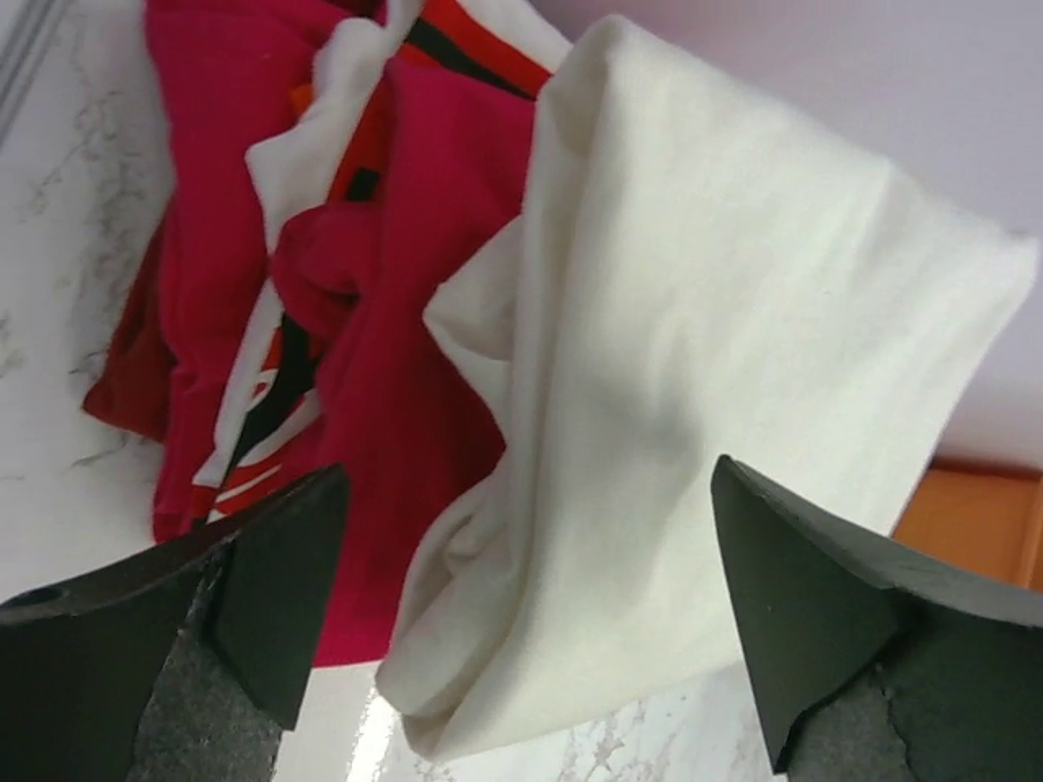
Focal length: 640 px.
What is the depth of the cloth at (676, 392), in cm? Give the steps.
Real size ≈ 17.5 cm
Edge pixels: (486, 748), (819, 127)
Size in the image = √((819 − 486)² + (748 − 127)²) = 705 px
Distance = focal length × real size / size in the image = 640 × 17.5 / 705 = 15.9 cm
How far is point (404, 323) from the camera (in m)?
0.18
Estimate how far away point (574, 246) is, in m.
0.14
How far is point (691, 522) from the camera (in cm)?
16.4
